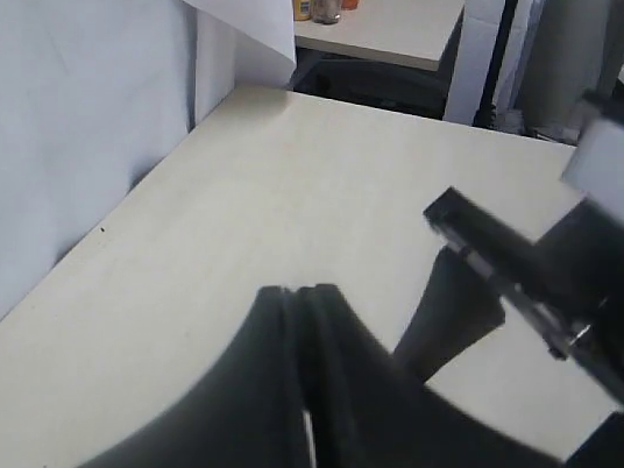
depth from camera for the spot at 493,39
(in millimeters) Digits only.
997
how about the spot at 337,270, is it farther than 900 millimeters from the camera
No.
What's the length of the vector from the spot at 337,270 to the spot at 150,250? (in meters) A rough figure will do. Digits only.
0.20
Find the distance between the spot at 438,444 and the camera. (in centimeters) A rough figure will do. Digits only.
6
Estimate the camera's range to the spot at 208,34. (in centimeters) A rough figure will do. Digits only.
78
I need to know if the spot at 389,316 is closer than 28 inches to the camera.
Yes.
